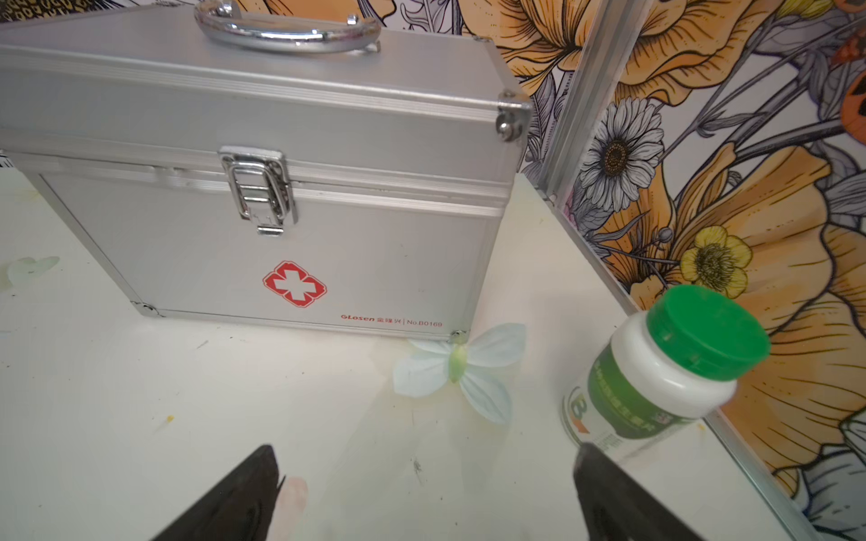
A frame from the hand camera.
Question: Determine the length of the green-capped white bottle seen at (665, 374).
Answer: around 11.1 cm

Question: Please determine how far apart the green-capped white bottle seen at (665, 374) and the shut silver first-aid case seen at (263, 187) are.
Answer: About 20.9 cm.

